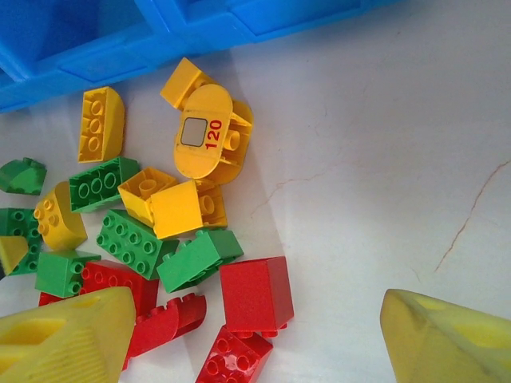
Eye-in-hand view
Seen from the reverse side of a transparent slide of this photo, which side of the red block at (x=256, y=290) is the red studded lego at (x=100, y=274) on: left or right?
Right.
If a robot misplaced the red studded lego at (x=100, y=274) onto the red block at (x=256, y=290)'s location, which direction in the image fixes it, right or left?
Left.
